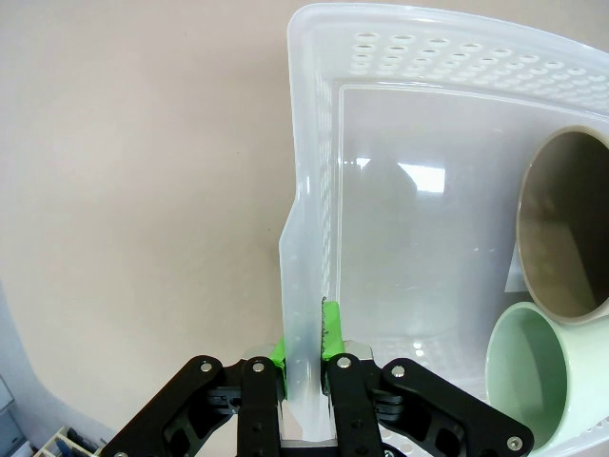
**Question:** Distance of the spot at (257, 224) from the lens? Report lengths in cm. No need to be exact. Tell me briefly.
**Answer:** The camera sees the spot at (257, 224) at a depth of 23 centimeters.

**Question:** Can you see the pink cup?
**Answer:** nope

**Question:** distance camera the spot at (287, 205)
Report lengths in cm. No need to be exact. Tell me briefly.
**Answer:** From the viewpoint of this photo, the spot at (287, 205) is 22 centimeters away.

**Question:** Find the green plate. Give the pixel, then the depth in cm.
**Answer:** I don't see the green plate anywhere in the frame.

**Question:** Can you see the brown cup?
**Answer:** yep

